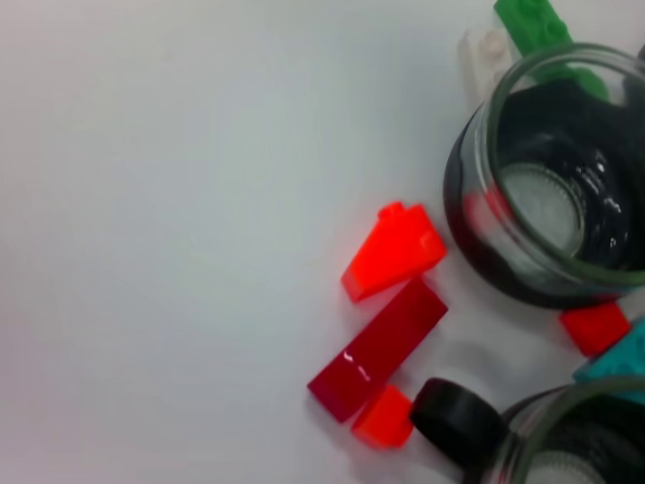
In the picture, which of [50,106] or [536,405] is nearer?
[536,405]

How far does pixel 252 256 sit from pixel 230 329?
0.02m

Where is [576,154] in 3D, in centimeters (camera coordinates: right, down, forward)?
(8.6, -3.0, 23.1)

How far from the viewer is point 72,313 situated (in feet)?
0.67

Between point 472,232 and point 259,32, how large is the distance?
4.08 inches

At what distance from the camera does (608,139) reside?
22.3 cm

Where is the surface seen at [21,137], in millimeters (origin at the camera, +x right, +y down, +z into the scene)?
(-94, -33, 216)

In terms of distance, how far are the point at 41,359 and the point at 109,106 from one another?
82 millimetres

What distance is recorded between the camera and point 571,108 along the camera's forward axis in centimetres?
22.1

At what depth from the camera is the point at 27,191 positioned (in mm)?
212

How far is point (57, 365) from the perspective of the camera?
0.653 feet

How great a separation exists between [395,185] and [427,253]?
3.0 cm

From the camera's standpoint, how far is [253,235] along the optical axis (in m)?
0.22

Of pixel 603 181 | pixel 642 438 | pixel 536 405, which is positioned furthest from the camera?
pixel 603 181

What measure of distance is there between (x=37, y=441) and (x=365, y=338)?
0.10 metres

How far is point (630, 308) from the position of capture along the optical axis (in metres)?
0.23

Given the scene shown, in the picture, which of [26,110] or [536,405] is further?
[26,110]

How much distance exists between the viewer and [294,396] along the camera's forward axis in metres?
0.21

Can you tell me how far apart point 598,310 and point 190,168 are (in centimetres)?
14.0

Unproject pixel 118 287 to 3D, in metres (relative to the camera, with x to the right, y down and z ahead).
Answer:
(-0.061, 0.014, 0.208)

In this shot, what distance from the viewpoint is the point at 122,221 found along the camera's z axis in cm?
21.4

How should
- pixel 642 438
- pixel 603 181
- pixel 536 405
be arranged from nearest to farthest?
pixel 536 405 < pixel 642 438 < pixel 603 181
